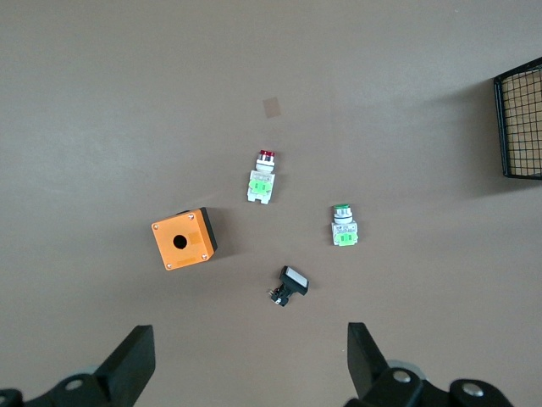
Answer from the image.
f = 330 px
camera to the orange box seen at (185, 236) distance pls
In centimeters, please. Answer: roughly 50.8 cm
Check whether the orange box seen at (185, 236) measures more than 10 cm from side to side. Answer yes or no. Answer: no
